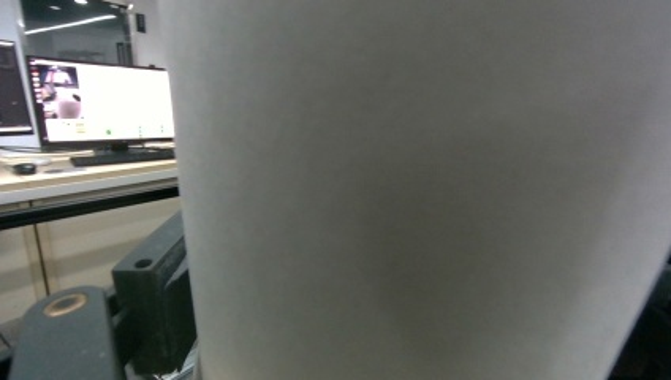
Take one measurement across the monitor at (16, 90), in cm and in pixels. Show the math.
Real span ~ 29.9 cm
Opposite edges: (16, 56), (16, 133)
Span in the image = 133 - 56 = 77 px
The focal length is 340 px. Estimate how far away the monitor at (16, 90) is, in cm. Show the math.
Depth = focal length * real span / span in the image = 340 * 29.9 / 77 = 132.0 cm
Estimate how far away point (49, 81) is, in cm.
136.5
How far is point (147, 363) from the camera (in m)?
0.078
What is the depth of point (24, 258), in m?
1.205
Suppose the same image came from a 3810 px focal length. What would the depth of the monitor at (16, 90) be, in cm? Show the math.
Depth = focal length * real span / span in the image = 3810 * 29.9 / 77 = 1479.5 cm
